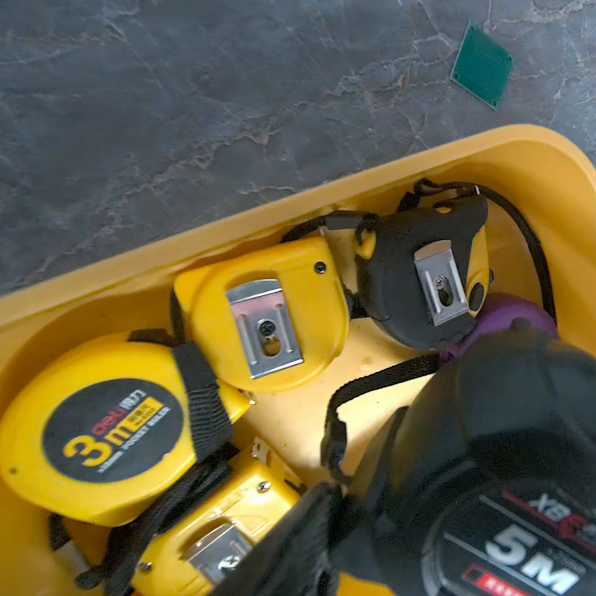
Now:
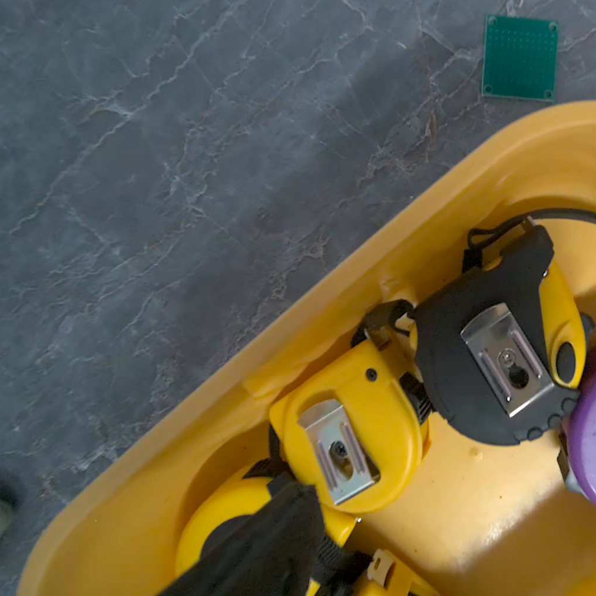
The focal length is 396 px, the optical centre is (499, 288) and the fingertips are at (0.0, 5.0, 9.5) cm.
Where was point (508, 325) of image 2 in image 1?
[448, 259]
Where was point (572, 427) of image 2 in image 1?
[463, 347]
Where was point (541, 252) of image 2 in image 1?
[480, 215]
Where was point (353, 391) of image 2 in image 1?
[297, 278]
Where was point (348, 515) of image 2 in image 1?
[245, 395]
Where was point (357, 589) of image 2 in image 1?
[238, 467]
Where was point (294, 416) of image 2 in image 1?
[219, 289]
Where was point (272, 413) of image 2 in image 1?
[181, 280]
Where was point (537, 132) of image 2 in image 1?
[523, 136]
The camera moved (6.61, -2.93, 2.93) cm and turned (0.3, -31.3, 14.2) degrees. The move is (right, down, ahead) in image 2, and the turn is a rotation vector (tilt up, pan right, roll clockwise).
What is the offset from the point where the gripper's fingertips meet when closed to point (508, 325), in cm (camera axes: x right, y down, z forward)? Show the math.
Match in image 1: (448, 259)
Lens distortion: small
With the camera's turn undone = (448, 259) rotated by (-0.3, 31.3, -14.2) degrees = (666, 245)
Disparity in x = 666 − 508 = 158 px
Pixels from centre = 666 − 499 = 167 px
Depth = (focal length × move right − pixels from centre × move ahead) ÷ disparity = (396 × 6.61 − 167 × 2.93) ÷ 158 = (2617.56 − 489.31) ÷ 158 = 2128.25 ÷ 158 = 13.5 cm
Right of the camera = (x − centre x) × depth ÷ focal length = (508 − 499) × 13.5 ÷ 396 = 0.3 cm
Down from the camera = (y − centre y) × depth ÷ focal length = (325 − 288) × 13.5 ÷ 396 = 1.3 cm
From the fingertips = (right, down, depth) − fingertips = (0.3, 1.3, 13.5) − (0.0, 5.0, 9.5) = (0.3, -3.7, 4.0) cm
Is that point where the fingertips would close? no
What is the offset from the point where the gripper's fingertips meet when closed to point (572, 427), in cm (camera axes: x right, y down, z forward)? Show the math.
Match in image 1: (463, 347)
Lens distortion: small
With the camera's turn undone = (463, 347) rotated by (-0.3, 31.3, -14.2) degrees = (710, 335)
Disparity in x = 710 − 572 = 138 px
Pixels from centre = 710 − 499 = 211 px
Depth = (focal length × move right − pixels from centre × move ahead) ÷ disparity = (396 × 6.61 − 211 × 2.93) ÷ 138 = (2617.56 − 618.23) ÷ 138 = 1999.33 ÷ 138 = 14.5 cm
Right of the camera ≈ 2.7 cm
Down from the camera ≈ 4.8 cm
From the fingertips = (right, down, depth) − fingertips = (2.7, 4.8, 14.5) − (0.0, 5.0, 9.5) = (2.7, -0.2, 5.0) cm
Is that point where the fingertips would close? no
